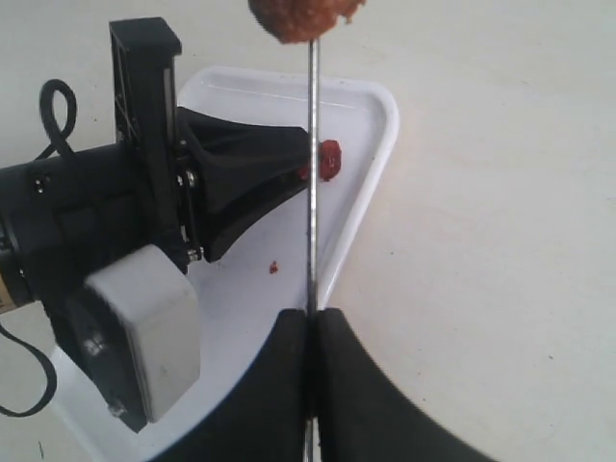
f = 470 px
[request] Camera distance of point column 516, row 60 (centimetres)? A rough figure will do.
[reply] About 22 centimetres
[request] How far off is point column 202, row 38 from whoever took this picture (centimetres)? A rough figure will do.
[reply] About 37 centimetres
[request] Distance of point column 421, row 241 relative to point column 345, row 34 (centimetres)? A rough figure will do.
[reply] About 14 centimetres
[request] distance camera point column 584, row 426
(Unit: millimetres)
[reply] About 163 millimetres
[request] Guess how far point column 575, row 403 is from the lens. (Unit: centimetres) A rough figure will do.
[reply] About 17 centimetres
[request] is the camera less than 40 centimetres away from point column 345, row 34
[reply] Yes
